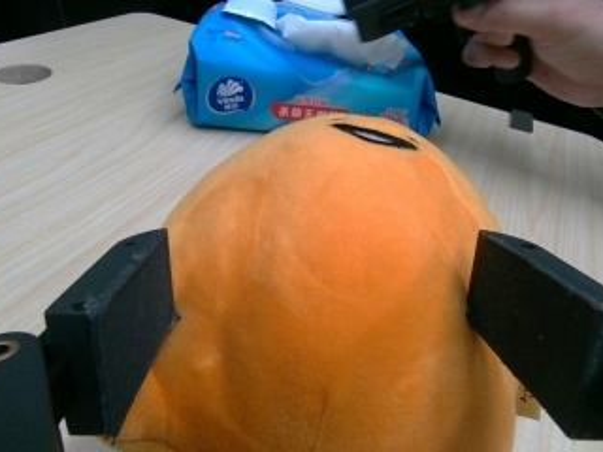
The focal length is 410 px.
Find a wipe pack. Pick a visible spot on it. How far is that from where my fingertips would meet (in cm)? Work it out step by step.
Where the fingertips would meet: pixel (319, 253), depth ~ 11.4 cm
Wipe pack: pixel (300, 85), depth ~ 30.8 cm
Ahead = object depth - fingertip depth = 30.8 - 11.4 = 19.4 cm
Right of the fingertips ~ 0.2 cm
Down from the fingertips ~ -11.4 cm
Distance = sqrt(ahead**2 + right**2 + down**2) = sqrt(19.4**2 + 0.2**2 + (-11.4)**2) = 22.5 cm
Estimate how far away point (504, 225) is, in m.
0.28
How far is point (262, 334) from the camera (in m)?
0.09
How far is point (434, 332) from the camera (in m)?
0.09
